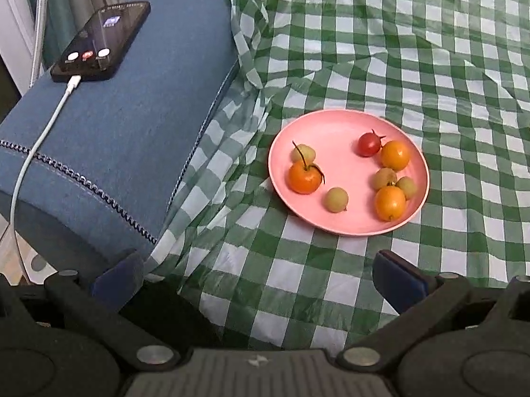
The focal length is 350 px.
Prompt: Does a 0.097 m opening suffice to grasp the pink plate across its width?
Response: No

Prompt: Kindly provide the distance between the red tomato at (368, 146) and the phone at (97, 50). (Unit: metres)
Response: 0.341

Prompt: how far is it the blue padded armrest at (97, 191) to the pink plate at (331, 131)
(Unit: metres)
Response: 0.315

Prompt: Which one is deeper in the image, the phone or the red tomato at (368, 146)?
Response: red tomato

